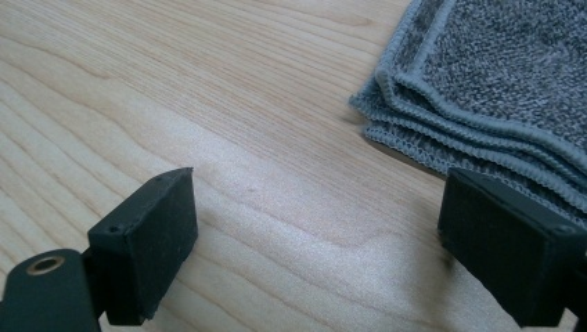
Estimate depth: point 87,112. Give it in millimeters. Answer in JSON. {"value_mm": 125}
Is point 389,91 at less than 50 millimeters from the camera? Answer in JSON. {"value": false}
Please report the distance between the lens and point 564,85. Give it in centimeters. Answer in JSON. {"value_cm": 11.3}
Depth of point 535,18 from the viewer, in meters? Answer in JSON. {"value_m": 0.128}
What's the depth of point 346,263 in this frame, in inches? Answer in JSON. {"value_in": 3.8}
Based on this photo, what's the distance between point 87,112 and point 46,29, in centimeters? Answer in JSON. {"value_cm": 6.5}
